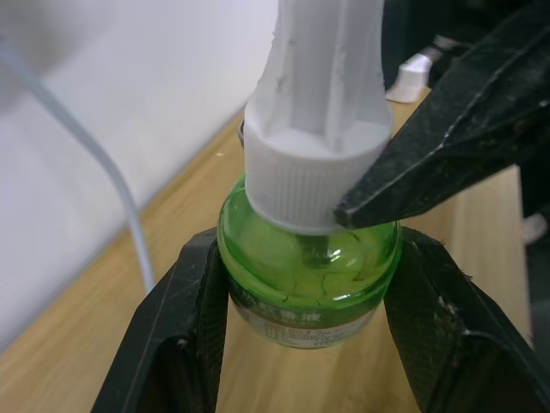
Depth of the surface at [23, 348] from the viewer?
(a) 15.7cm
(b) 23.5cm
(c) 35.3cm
(b)

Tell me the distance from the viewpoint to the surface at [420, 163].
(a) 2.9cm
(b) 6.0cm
(b)

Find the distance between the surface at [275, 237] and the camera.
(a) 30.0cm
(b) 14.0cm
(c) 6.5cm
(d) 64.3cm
(c)

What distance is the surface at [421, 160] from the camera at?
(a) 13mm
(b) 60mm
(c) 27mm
(b)

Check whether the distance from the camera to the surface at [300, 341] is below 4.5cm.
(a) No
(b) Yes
(a)

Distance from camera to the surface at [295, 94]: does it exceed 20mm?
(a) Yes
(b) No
(a)

